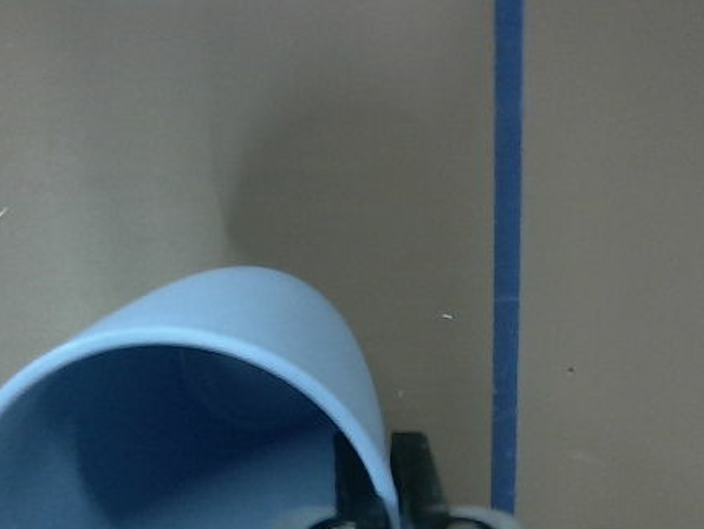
Operator: How far into the scene is the surface at [460, 292], counting from the camera in centimeters? A rough figure will do.
Robot: approximately 28cm
Operator: Is the surface at [407, 443] more remote from the camera than the surface at [7, 404]? (Y/N)
Robot: Y
Operator: Judge whether the surface at [197, 181] lies more than 41cm away from the camera. (Y/N)
Robot: N
Operator: Where along the depth axis is the surface at [691, 380], counting from the camera in centimeters? A rough figure will do.
Robot: approximately 30cm
Operator: From where this photo was taken, how far away is the surface at [365, 113] in centimeters? A rough figure will do.
Robot: approximately 27cm
Operator: The surface at [325, 269] — depth in centimeters? A rough figure will do.
Robot: approximately 28cm
